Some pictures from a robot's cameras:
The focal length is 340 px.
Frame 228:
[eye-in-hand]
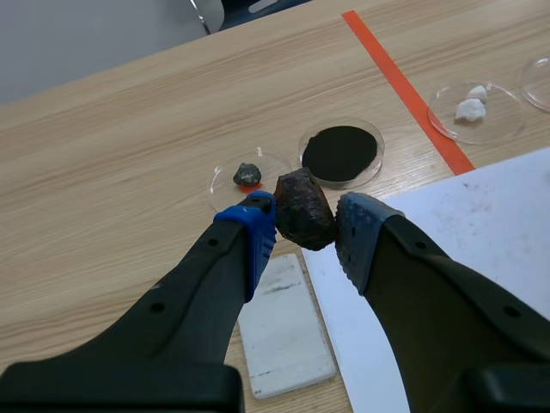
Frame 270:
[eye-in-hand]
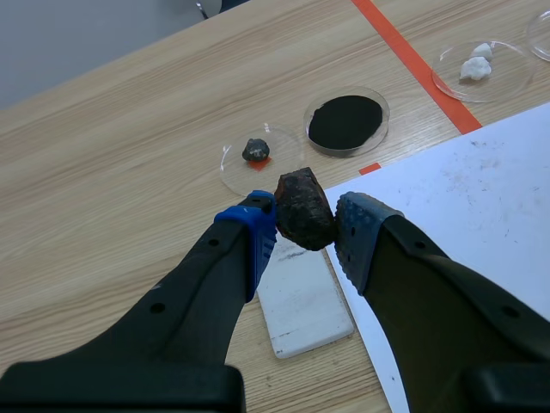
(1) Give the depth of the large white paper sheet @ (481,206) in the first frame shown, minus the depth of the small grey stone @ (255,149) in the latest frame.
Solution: -5.8 cm
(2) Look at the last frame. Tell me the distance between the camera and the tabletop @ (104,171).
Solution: about 42.3 cm
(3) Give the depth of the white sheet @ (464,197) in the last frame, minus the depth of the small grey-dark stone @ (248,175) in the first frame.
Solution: -6.0 cm
